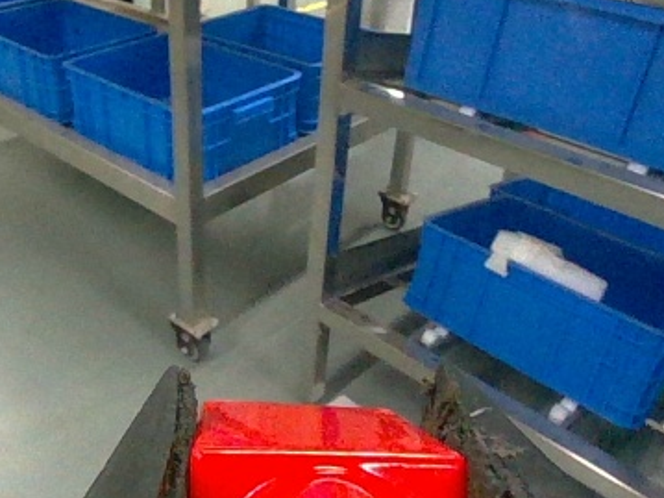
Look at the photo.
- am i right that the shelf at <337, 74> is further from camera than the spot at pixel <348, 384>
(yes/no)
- No
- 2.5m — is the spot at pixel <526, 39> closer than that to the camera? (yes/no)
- Yes
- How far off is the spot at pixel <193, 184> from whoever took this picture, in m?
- Somewhere near 1.349m.
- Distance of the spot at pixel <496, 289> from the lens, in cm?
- 124.1cm.
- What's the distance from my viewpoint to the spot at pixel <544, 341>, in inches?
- Estimated at 47.8in.
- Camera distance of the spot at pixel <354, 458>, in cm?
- Depth: 8.5cm.
